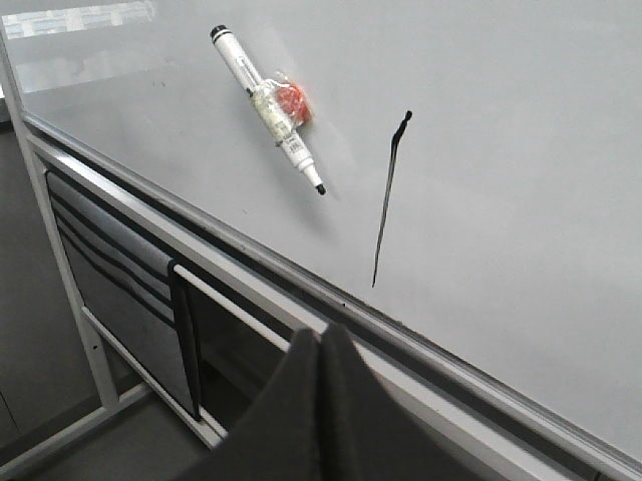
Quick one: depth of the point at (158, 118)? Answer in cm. 48.6 cm
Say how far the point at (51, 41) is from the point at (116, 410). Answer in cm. 95.5 cm
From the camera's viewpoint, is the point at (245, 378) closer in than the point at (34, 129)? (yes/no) yes
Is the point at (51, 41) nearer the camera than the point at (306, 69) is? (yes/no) no
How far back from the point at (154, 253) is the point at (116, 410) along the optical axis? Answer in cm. 62.0 cm
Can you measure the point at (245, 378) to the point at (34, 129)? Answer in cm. 55.0 cm
